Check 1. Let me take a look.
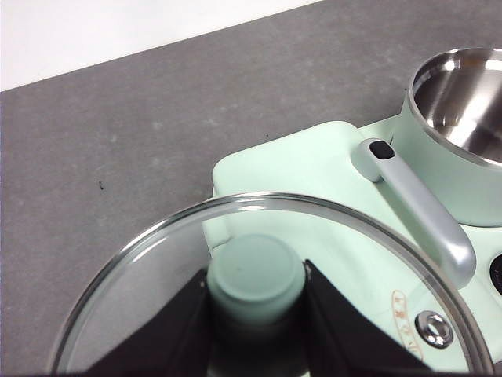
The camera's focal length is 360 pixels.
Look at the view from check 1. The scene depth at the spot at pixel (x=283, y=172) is 350 mm.
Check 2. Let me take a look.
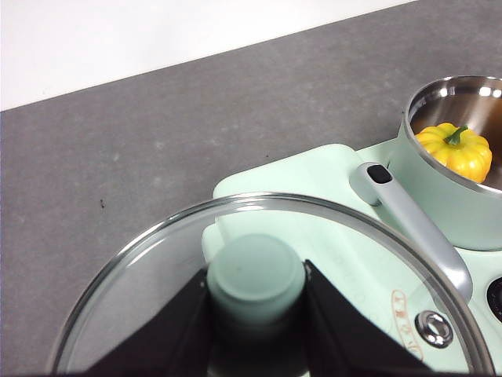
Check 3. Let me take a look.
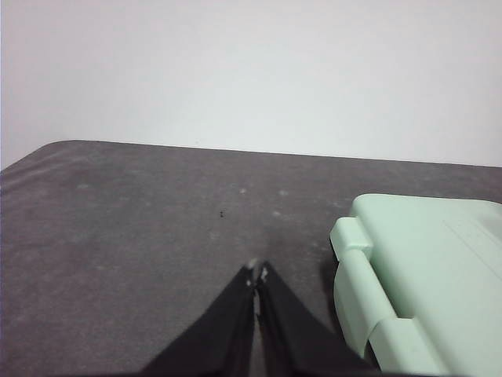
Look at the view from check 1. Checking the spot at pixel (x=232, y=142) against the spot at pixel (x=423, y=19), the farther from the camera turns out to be the spot at pixel (x=423, y=19).
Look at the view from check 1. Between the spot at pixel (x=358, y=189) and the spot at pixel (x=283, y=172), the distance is 73 mm.
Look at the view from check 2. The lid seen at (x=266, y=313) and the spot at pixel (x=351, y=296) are 63 mm apart.
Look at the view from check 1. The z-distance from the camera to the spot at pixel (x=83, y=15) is 558 mm.
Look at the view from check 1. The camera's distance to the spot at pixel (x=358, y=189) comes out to 330 mm.
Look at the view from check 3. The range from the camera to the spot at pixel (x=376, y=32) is 638 mm.
